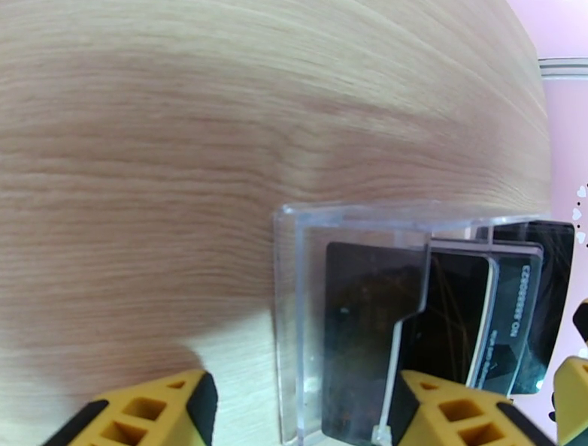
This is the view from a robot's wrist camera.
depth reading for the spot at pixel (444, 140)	15.7 cm
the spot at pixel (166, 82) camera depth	7.7 cm
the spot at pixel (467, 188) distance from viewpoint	17.8 cm
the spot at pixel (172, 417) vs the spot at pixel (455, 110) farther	The spot at pixel (455, 110)
